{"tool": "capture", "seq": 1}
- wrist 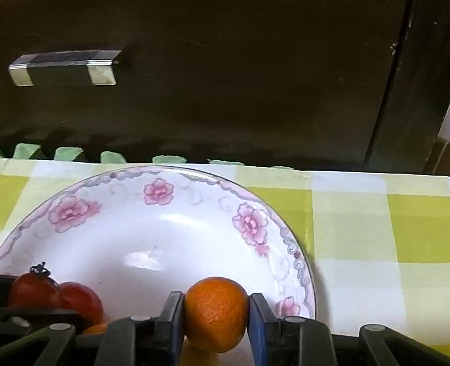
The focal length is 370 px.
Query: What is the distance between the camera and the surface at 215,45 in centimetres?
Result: 22.8 cm
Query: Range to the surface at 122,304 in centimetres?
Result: 19.6 cm
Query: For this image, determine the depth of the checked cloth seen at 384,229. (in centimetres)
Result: 23.3 cm
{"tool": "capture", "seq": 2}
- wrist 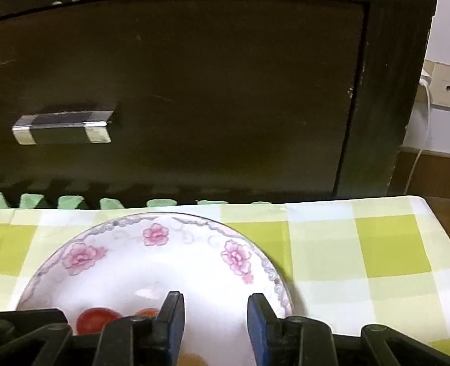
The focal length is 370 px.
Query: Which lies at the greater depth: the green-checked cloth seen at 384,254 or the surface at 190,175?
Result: The surface at 190,175
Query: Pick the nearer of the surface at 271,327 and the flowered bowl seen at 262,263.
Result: The surface at 271,327
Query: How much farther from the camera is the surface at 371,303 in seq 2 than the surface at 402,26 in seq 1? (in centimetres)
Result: 4.5 cm
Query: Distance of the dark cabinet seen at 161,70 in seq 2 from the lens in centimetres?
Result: 25.5 cm
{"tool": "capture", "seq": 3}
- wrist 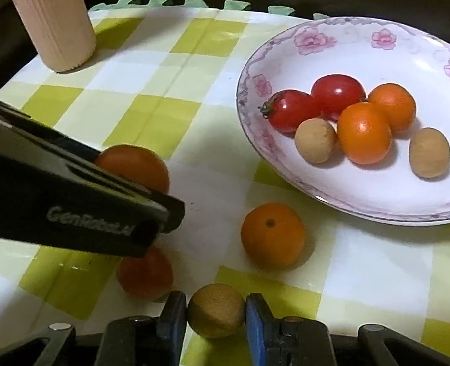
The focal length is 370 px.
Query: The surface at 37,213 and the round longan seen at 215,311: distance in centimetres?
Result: 8.0 cm
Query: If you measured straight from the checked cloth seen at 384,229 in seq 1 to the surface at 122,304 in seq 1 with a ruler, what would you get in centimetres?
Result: 17.5 cm
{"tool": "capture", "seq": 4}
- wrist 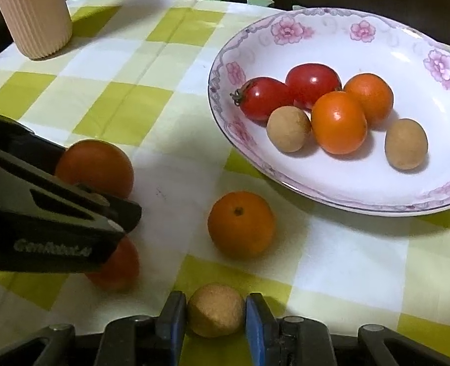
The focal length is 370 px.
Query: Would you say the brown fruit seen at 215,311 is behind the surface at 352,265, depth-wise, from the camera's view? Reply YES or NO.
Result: NO
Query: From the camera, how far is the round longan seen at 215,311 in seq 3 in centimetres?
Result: 13.3 cm
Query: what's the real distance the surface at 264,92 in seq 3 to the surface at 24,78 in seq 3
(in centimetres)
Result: 25.0 cm
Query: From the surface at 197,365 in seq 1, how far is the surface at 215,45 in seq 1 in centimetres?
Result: 19.0 cm
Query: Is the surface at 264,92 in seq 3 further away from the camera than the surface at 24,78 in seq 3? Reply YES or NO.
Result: NO
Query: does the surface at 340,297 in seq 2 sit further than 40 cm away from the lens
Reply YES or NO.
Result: NO
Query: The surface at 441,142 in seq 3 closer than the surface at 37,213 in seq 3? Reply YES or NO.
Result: NO
